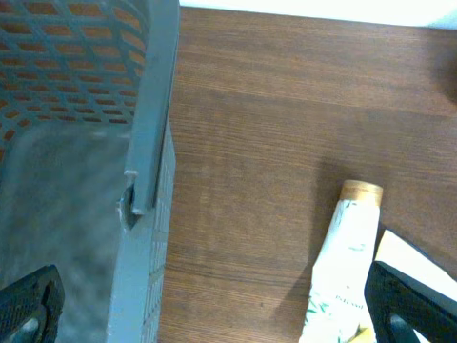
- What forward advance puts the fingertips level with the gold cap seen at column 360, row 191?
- 10.5 inches more.
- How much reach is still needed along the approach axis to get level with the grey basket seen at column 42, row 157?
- 12.3 inches or so.
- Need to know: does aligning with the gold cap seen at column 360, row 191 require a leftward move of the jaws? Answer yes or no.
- No.
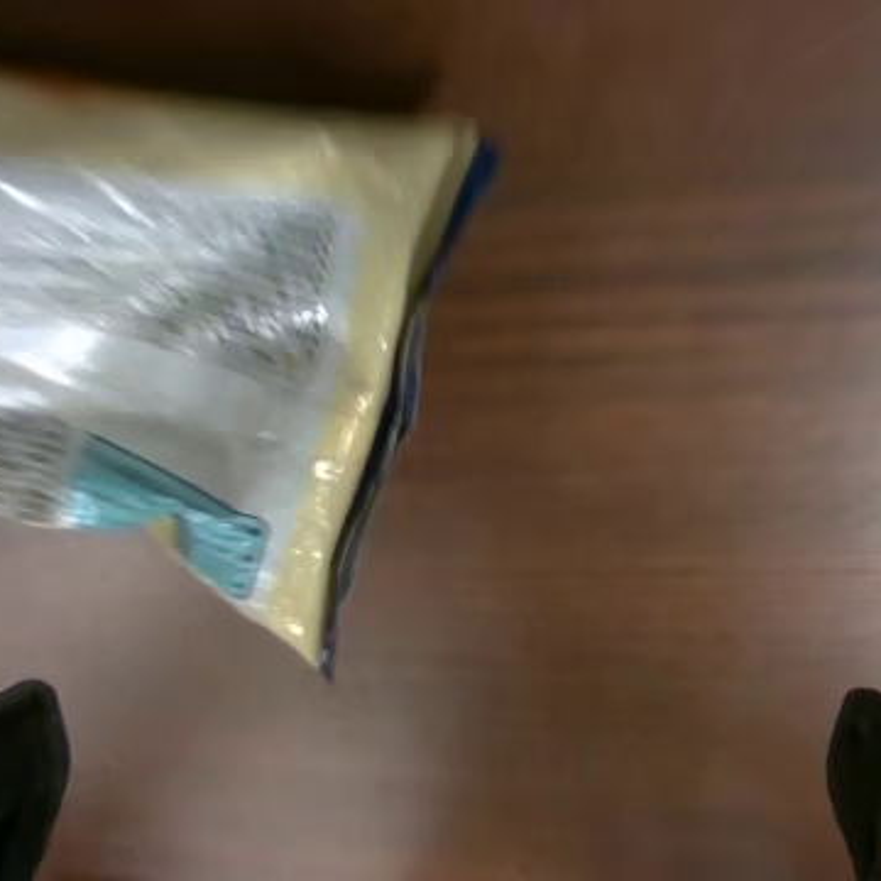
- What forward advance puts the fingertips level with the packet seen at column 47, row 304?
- 4.6 inches more.
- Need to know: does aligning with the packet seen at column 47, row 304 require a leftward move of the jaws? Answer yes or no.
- Yes.
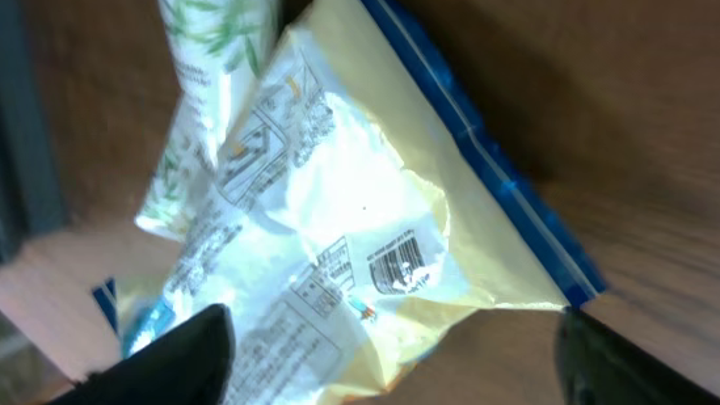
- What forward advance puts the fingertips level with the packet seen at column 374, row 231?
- 1.9 inches more.
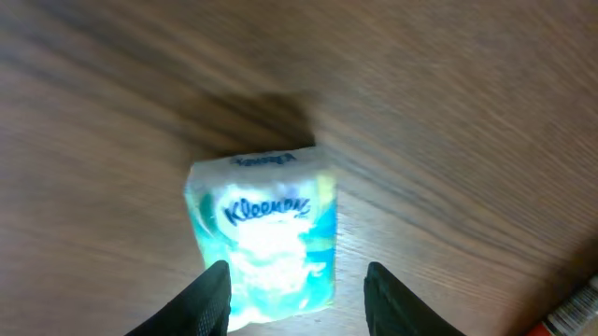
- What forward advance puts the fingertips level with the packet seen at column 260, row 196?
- 0.6 inches more.
